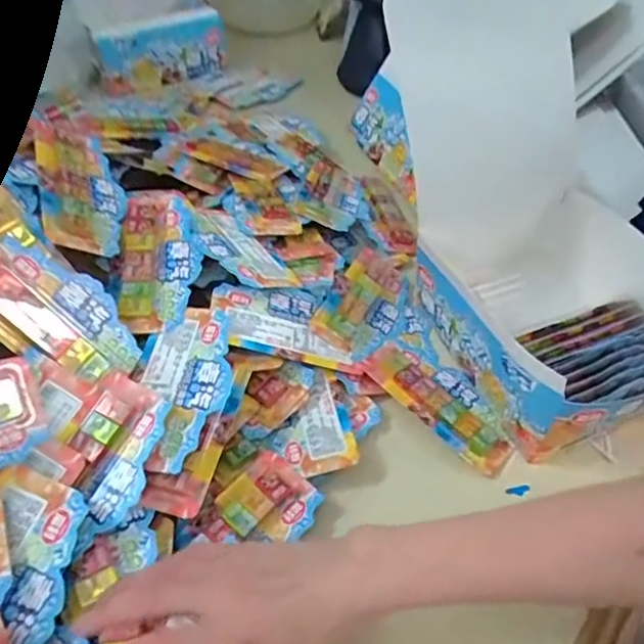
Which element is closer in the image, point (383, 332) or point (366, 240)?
point (383, 332)

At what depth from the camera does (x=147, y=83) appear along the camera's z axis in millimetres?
940

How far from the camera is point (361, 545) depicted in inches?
13.94

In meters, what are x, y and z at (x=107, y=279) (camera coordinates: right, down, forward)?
(-0.188, -0.037, 0.508)

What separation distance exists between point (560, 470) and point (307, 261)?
11.80 inches

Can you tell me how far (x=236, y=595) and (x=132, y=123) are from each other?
621 millimetres

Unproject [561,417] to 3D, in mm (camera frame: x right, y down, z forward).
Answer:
(183, 73, 442)

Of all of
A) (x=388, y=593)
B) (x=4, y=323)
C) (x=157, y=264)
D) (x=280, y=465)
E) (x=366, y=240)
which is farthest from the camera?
(x=366, y=240)

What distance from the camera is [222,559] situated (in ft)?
1.138

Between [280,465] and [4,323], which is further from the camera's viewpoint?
[280,465]

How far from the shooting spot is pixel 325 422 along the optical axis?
49.1cm

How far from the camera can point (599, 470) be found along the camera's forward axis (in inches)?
19.05

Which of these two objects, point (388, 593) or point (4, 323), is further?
point (4, 323)

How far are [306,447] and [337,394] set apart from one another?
0.185ft

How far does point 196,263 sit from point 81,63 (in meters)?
0.569

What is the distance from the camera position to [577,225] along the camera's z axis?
0.555m

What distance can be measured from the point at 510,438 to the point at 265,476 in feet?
0.705

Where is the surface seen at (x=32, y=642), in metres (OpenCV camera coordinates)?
(-0.174, 0.192, 0.347)

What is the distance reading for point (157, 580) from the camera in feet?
1.066

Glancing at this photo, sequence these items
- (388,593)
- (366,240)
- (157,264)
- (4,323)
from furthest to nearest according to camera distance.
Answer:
(366,240) > (157,264) > (4,323) > (388,593)

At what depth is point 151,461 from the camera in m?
0.421

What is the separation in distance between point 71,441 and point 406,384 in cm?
27.7

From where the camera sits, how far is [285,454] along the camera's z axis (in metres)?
0.476
